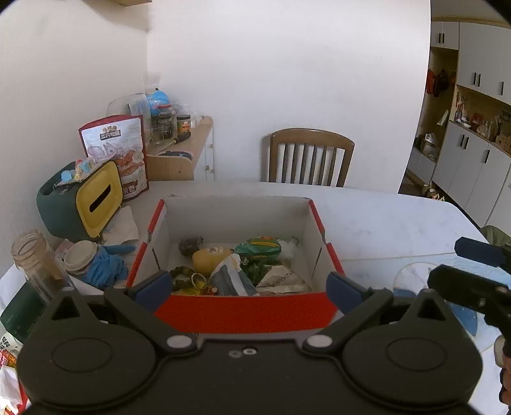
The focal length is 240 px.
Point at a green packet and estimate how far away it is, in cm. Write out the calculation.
Position in the image: (259, 246)
Endpoints: (235, 246), (281, 247)
Apparent size = sqrt((281 - 235)**2 + (247 - 246)**2) = 46 px
True size ~ 8.1 cm
Depth = focal length * true size / apparent size = 240 * 8.1 / 46 = 42.3 cm
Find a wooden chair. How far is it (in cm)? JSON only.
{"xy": [312, 138], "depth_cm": 115.5}
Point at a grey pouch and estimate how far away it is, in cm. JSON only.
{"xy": [228, 279], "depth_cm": 35.2}
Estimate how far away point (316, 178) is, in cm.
132.5
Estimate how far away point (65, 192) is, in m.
0.366
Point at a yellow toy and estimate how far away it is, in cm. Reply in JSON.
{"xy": [209, 257], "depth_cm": 39.2}
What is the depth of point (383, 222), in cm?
57.4
